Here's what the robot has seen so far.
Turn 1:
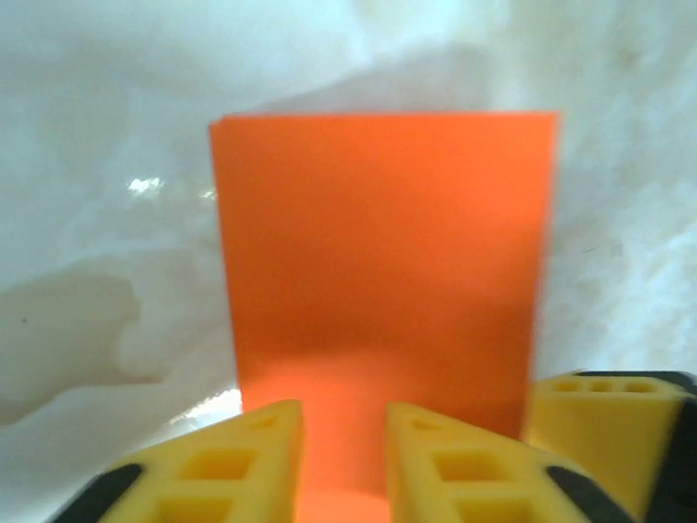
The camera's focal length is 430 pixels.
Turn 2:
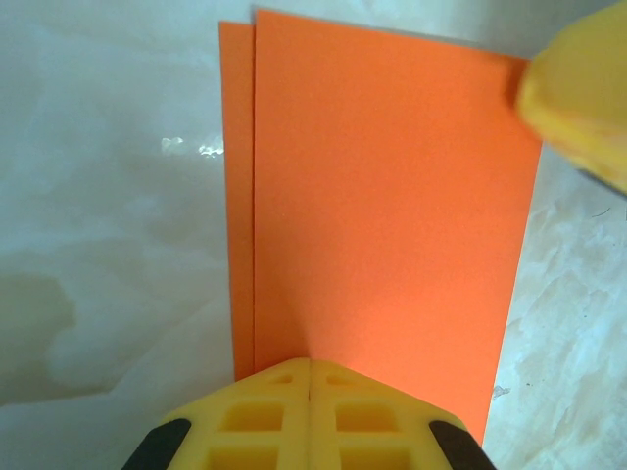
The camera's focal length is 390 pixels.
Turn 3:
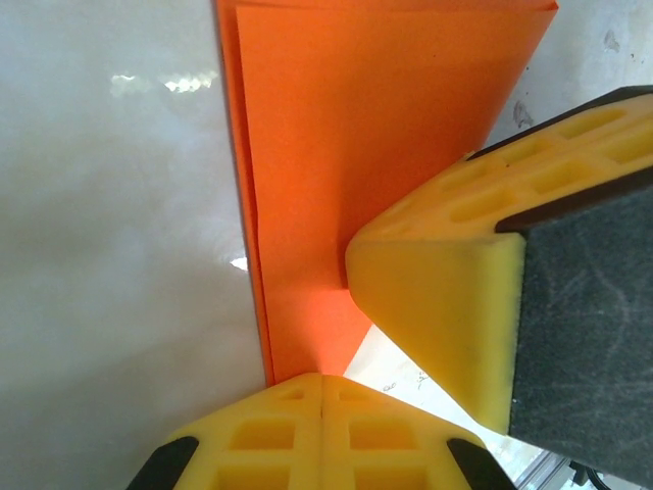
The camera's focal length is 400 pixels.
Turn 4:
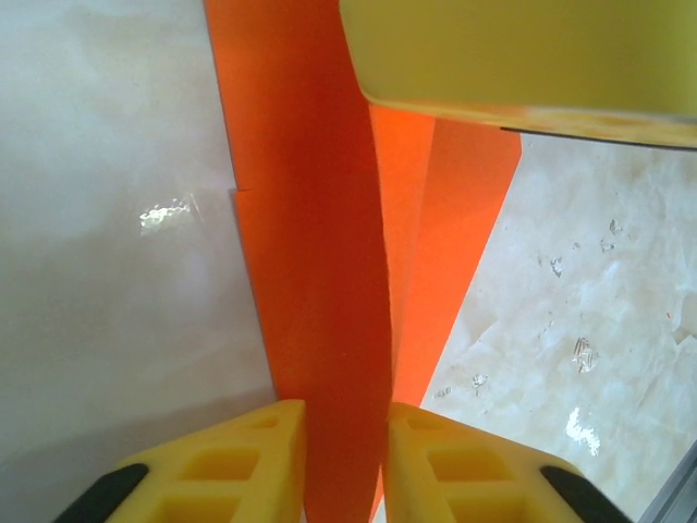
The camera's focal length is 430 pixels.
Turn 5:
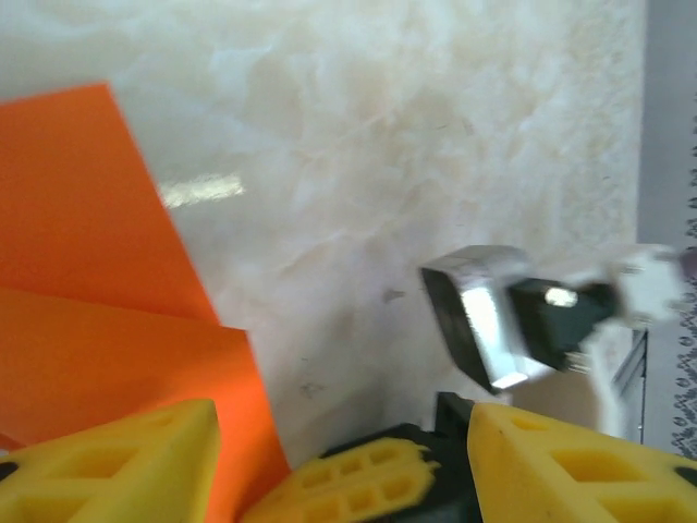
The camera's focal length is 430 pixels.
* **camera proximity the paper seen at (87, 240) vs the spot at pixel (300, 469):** paper seen at (87, 240)
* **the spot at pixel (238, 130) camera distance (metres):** 0.123
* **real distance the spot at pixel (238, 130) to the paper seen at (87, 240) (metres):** 0.051
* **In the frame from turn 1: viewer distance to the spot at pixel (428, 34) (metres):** 0.111
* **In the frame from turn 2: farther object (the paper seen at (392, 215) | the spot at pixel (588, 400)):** spot at pixel (588, 400)
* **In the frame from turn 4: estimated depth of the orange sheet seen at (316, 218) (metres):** 0.085
